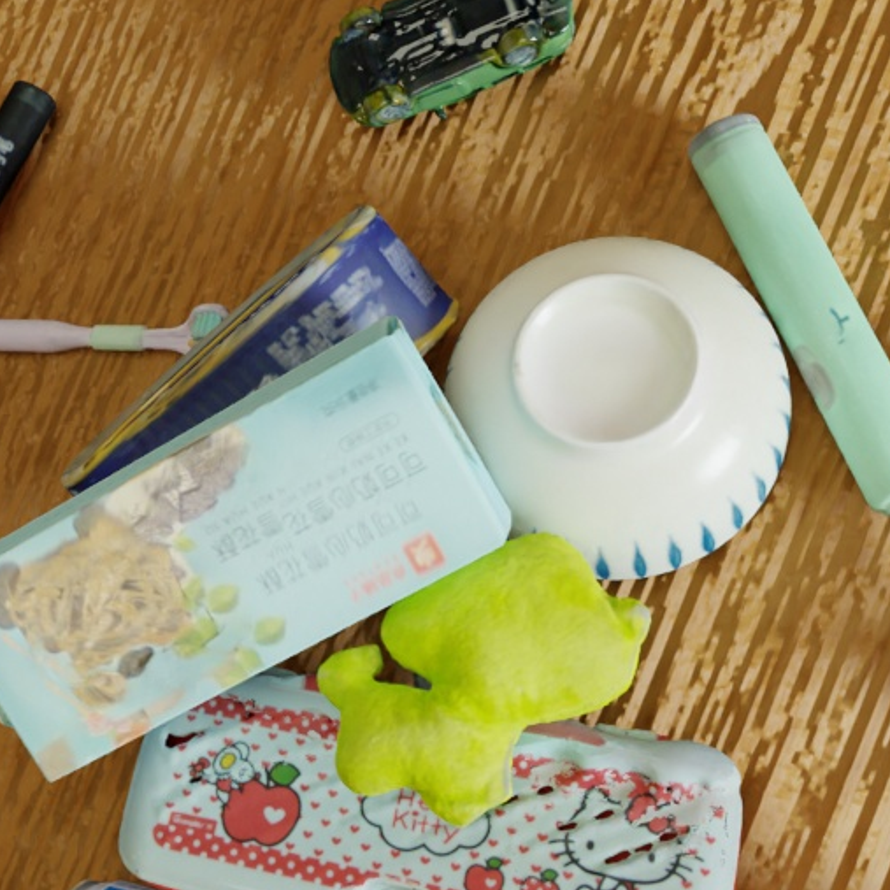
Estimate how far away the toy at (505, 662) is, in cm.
50.7
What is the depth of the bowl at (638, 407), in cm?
53.2
